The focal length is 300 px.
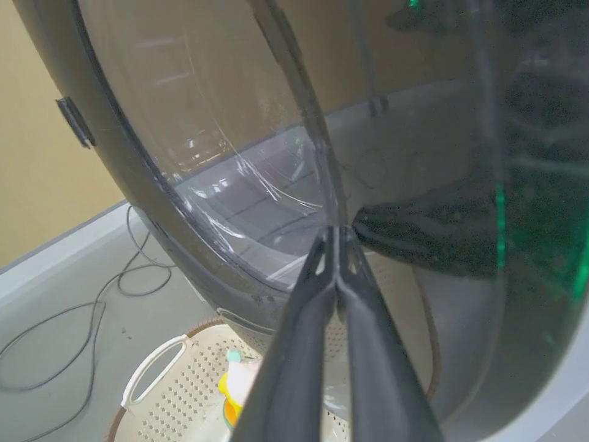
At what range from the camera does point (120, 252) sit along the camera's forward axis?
0.995 meters

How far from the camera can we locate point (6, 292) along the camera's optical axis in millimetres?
924

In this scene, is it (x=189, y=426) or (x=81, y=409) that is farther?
(x=81, y=409)

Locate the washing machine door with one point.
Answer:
[197,183]

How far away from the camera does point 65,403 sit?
62.9 cm

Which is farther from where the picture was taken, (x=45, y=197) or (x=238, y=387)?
(x=45, y=197)

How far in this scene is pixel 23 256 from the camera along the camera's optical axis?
3.076 ft

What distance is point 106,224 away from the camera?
1.082 m

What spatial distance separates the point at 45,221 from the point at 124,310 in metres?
0.418

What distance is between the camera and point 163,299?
797mm

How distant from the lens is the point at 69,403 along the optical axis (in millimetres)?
629

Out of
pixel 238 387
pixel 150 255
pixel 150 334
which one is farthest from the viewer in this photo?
pixel 150 255

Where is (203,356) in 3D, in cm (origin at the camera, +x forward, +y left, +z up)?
(52.4, 15.2, -22.9)

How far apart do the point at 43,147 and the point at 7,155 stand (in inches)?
3.27

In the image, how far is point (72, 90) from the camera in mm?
340

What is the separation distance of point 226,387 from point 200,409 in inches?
5.54

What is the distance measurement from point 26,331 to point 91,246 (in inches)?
12.41

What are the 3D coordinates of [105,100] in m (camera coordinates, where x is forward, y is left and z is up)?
(0.340, 0.202, 0.129)
